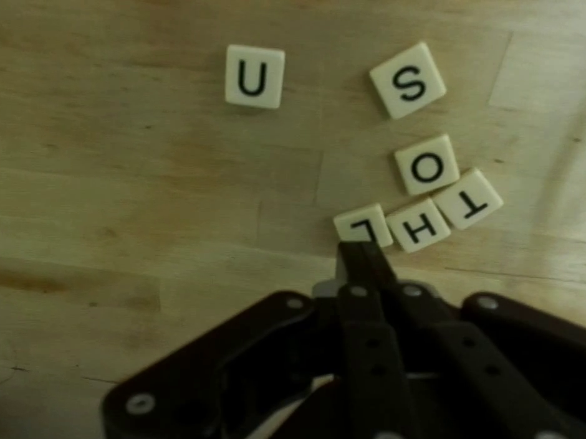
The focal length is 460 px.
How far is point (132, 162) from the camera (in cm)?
17.6
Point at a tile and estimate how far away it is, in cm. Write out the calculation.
Position in the image: (407, 78)
Edge pixels: (380, 95), (436, 67)
Size in the image = √((436 − 380)² + (95 − 67)²) = 63 px
Real size ≈ 1.9 cm
Depth = focal length × real size / size in the image = 460 × 1.9 / 63 = 13.9 cm
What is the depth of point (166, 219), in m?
0.189
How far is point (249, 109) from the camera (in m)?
0.161
